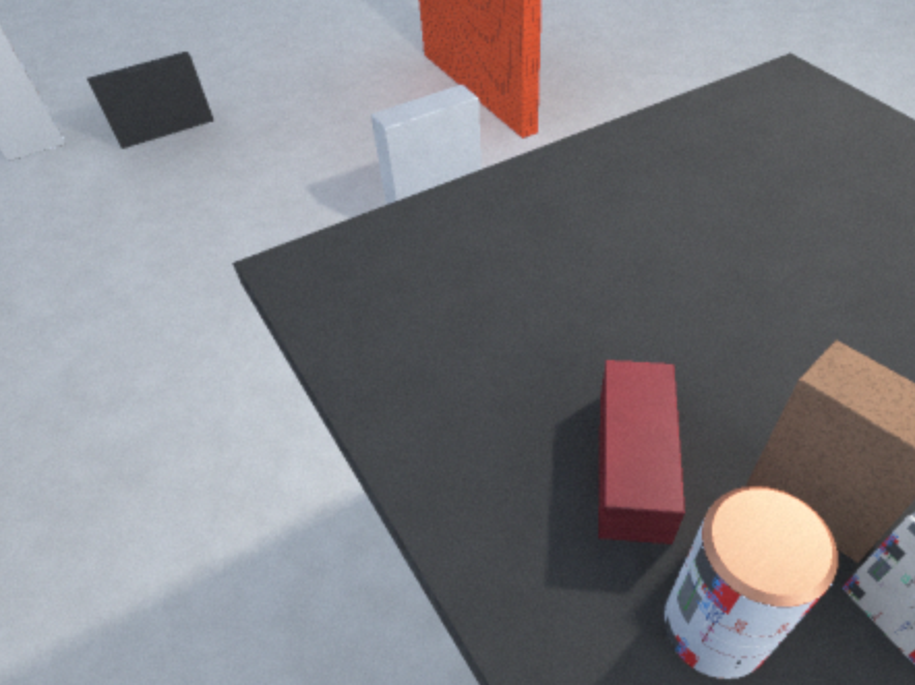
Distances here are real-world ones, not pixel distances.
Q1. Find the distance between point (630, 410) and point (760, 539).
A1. 164 millimetres

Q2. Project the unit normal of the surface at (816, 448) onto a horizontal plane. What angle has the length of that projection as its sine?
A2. 90°

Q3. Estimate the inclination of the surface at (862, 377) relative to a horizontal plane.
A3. 0°

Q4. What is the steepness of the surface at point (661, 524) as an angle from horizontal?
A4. 90°

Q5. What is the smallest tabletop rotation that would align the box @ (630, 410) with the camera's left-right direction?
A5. 82°

